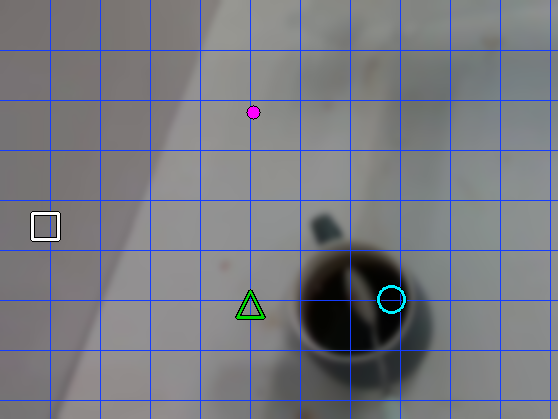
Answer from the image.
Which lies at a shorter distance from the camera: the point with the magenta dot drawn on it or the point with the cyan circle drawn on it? I'd say the point with the cyan circle drawn on it.
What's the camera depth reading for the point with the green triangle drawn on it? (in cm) 45.5cm.
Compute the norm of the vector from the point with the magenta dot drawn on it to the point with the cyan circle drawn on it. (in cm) Around 25.1cm, point to point.
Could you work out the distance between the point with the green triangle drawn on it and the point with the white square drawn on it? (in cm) The distance is about 17.9cm.
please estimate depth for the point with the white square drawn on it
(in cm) It's about 43.4cm away.
